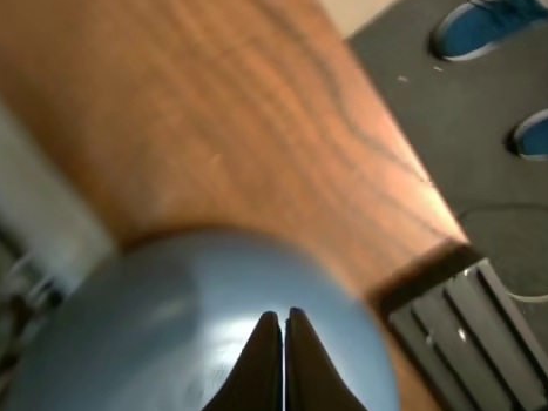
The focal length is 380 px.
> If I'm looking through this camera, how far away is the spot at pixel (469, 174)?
1.021 meters
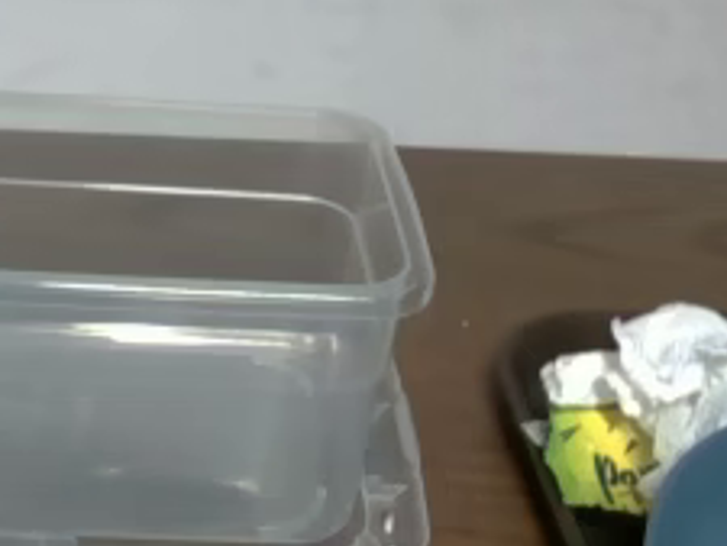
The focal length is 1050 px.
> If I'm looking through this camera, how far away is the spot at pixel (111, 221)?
0.395 meters
